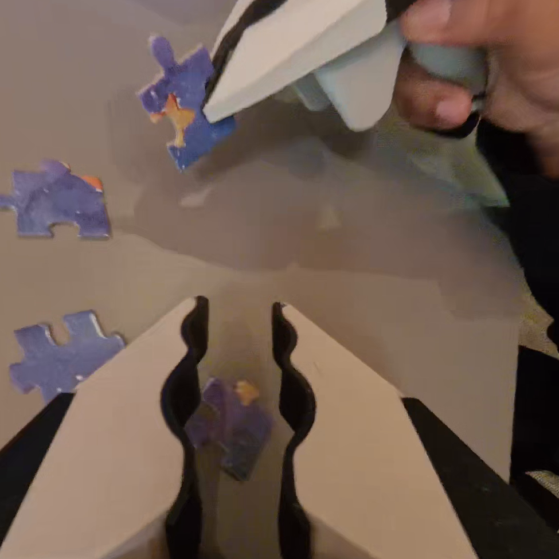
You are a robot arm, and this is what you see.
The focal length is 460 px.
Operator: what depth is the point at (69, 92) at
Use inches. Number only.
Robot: 7.9
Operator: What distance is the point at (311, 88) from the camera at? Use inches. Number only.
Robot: 8.3
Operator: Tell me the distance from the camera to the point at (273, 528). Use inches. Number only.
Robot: 6.2
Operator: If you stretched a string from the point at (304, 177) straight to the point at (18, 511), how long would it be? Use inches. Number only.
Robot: 8.3
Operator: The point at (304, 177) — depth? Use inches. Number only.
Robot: 9.8
